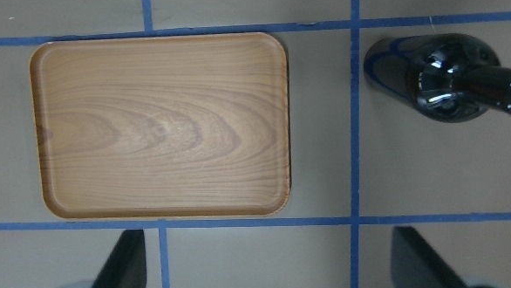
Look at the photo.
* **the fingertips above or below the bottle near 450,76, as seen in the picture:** below
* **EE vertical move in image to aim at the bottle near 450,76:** up
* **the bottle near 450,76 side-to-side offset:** 0.15 meters to the right
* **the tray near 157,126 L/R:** left
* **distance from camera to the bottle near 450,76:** 0.31 meters
